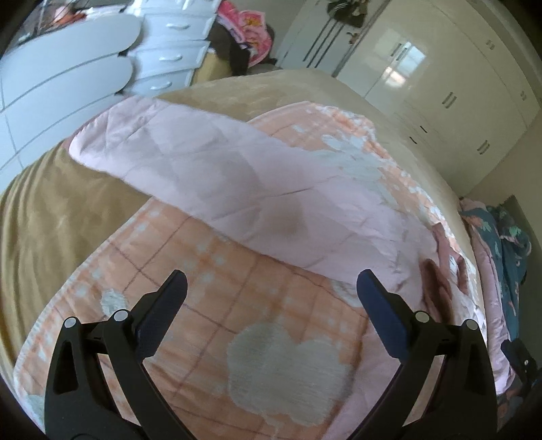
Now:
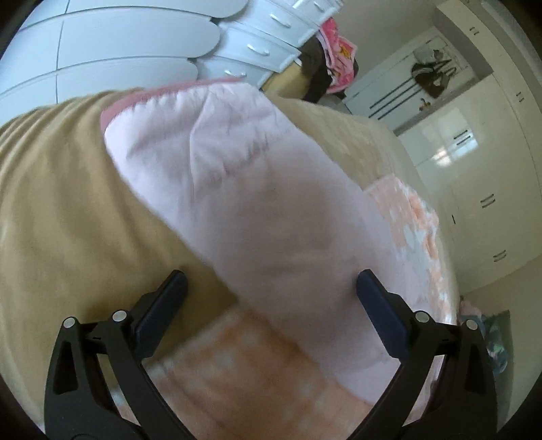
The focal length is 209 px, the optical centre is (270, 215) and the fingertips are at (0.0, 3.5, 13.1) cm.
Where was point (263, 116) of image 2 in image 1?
[146, 108]
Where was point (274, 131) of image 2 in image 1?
[149, 113]
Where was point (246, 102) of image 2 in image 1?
[131, 106]
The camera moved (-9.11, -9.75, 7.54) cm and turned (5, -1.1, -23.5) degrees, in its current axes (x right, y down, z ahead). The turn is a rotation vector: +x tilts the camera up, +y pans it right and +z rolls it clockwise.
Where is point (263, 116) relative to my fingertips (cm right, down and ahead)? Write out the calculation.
Same point in image 1: (146, 108)
Lens distortion: too large to triangulate
Depth: about 15.2 cm
Right of the camera: about -0.6 cm
Down from the camera: about -7.8 cm
From the fingertips = (right, down, depth) - fingertips = (-0.6, -7.8, 15.2) - (0.0, 3.5, 13.1) = (-0.6, -11.3, 2.1) cm
Would closing now pinch that exact spot? no
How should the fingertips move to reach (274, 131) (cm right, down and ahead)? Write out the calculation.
Same point in image 1: (149, 113)
Lens distortion: too large to triangulate
Depth: about 15.3 cm
Right of the camera: about 0.3 cm
Down from the camera: about -6.5 cm
From the fingertips = (right, down, depth) - fingertips = (0.3, -6.5, 15.3) - (0.0, 3.5, 13.1) = (0.3, -10.0, 2.2) cm
Would closing now pinch that exact spot? no
